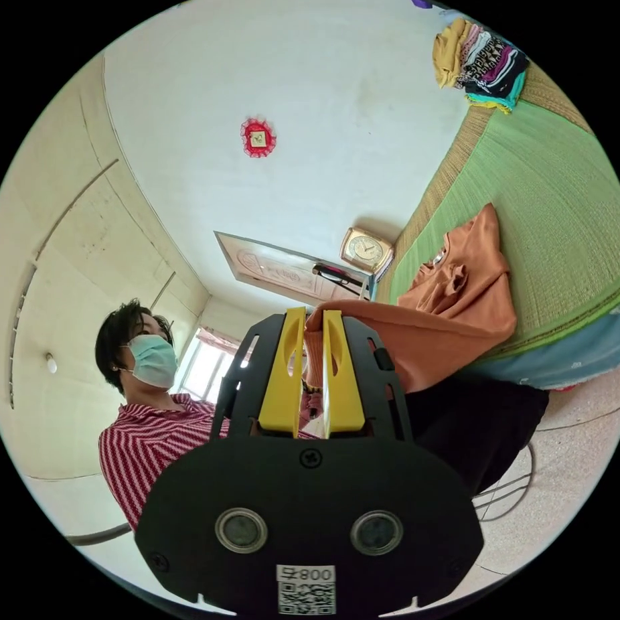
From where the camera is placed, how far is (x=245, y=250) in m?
2.12

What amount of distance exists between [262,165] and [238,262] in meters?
1.61

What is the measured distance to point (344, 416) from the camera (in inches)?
2.40

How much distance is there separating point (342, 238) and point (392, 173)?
689mm

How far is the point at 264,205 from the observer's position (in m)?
1.42

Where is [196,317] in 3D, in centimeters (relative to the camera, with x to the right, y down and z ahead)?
(-245.8, 15.7, 363.5)

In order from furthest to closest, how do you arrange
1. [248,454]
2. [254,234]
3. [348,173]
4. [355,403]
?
1. [254,234]
2. [348,173]
3. [355,403]
4. [248,454]

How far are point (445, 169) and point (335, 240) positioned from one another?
1.02m

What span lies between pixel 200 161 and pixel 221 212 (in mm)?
579

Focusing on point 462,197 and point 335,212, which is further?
point 335,212

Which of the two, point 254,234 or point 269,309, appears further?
point 269,309

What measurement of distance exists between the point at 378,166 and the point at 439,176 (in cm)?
35.1

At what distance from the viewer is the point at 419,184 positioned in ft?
2.78

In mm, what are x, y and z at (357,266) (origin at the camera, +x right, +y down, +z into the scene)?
(417, -383, 1604)

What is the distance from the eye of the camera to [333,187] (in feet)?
3.58

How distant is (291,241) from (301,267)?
1.361 ft

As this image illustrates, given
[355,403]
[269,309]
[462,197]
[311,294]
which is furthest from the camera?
[269,309]

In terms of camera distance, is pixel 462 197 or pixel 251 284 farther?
pixel 251 284

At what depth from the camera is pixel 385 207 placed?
108.9 centimetres

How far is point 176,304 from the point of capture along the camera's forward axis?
9.595 feet

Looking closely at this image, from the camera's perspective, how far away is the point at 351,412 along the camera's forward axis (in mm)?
62

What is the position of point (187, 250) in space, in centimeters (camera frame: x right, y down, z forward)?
(-190.8, -93.9, 249.2)

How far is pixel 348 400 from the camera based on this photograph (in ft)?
0.22
